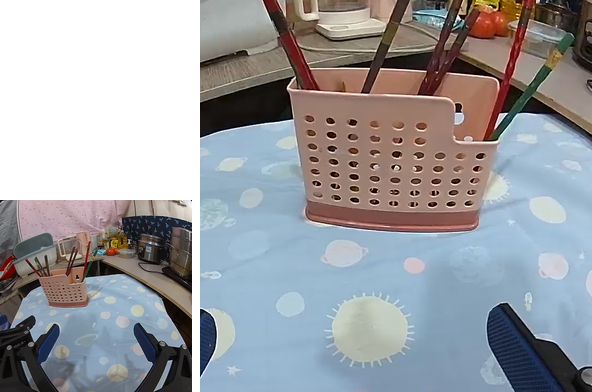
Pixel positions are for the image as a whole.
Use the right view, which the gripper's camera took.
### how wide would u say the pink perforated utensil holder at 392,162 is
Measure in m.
Approx. 0.178 m

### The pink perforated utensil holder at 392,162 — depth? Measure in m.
Approx. 0.290 m

